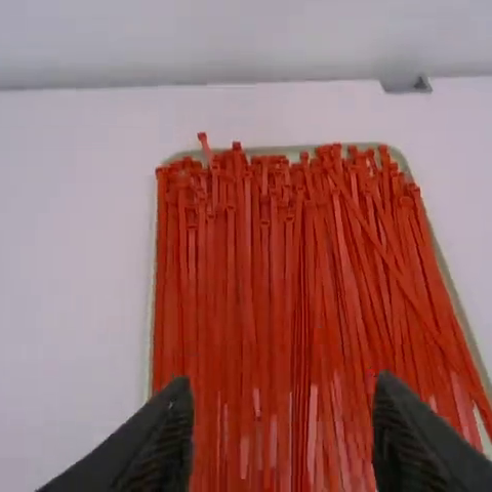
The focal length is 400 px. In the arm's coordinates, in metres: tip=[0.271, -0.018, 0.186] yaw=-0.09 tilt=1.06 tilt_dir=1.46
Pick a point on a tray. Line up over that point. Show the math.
Tray: at (454, 297)
Going straight down, the gripper lands at: (271, 477)
Gap right in the image ≈ 0.159 m
Gap up in the image ≈ 0.139 m
Image right, in the arm's axes = (cos(yaw), sin(yaw)) = (cos(-0.09), sin(-0.09)) = (0.996, -0.090)
Image up, in the arm's axes = (-sin(yaw), cos(yaw)) = (0.090, 0.996)
Move = gap right · image right + gap up · image up = 0.159 · (0.996, -0.090) + 0.139 · (0.090, 0.996) = (0.171, 0.124) m
Target = tip + move = (0.271, -0.018) + (0.171, 0.124) = (0.442, 0.106) m
Distance to move = √(0.171² + 0.124²) = 0.211 m
Lined up before moving (within 0.02 m)? 0.211 ≥ 0.02, so no
